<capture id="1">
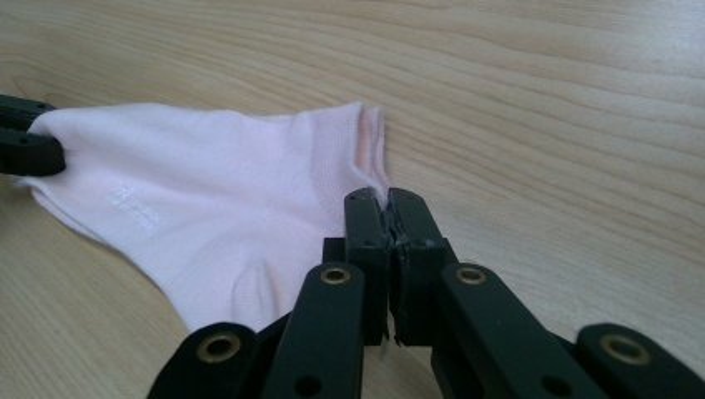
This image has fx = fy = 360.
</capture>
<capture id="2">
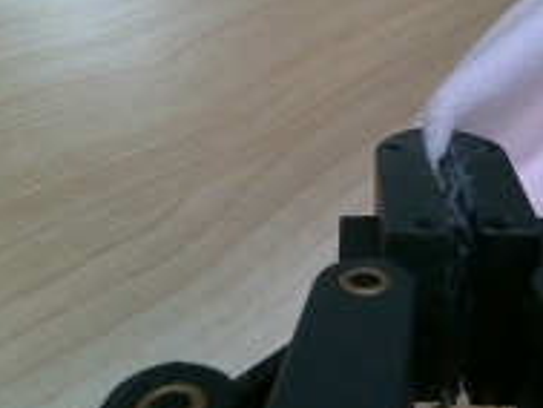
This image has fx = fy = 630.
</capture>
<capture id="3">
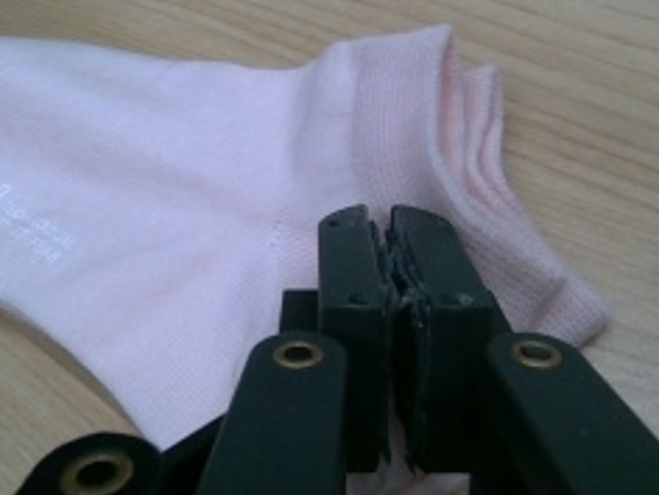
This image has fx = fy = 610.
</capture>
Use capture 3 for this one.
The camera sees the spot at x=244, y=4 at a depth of seventeen centimetres.
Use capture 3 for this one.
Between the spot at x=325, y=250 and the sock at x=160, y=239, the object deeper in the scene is the sock at x=160, y=239.
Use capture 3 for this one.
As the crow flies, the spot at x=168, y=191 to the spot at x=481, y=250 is six centimetres.
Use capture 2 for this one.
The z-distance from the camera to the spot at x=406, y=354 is six centimetres.
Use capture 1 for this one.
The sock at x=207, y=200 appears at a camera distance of fourteen centimetres.
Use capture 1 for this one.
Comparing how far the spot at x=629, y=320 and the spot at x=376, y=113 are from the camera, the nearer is the spot at x=629, y=320.
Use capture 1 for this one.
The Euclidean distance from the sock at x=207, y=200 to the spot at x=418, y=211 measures nine centimetres.
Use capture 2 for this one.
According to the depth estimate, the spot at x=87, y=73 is twenty centimetres from the camera.
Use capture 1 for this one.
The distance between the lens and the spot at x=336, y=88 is sixteen centimetres.
